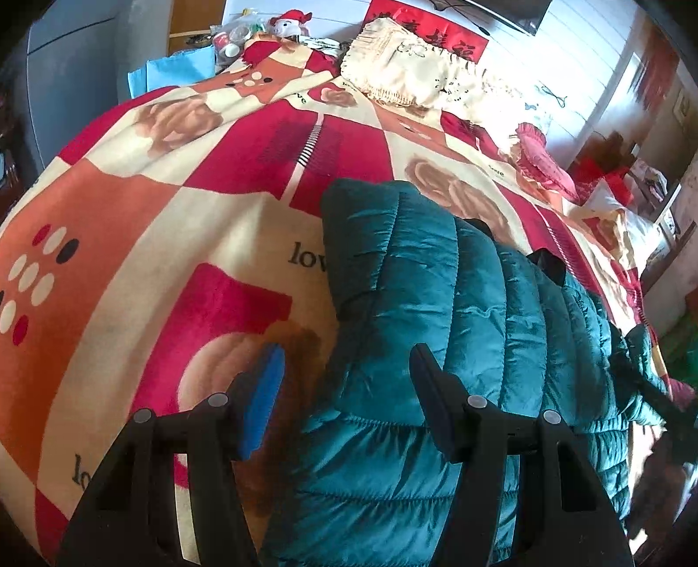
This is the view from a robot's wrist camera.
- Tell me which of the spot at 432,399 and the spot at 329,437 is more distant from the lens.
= spot at 329,437
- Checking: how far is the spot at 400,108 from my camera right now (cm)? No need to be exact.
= 75
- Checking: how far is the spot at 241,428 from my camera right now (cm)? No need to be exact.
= 7
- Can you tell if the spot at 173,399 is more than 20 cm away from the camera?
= No.
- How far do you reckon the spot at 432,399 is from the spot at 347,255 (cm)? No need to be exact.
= 11
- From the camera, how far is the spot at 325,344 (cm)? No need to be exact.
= 19
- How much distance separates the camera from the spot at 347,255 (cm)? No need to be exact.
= 18
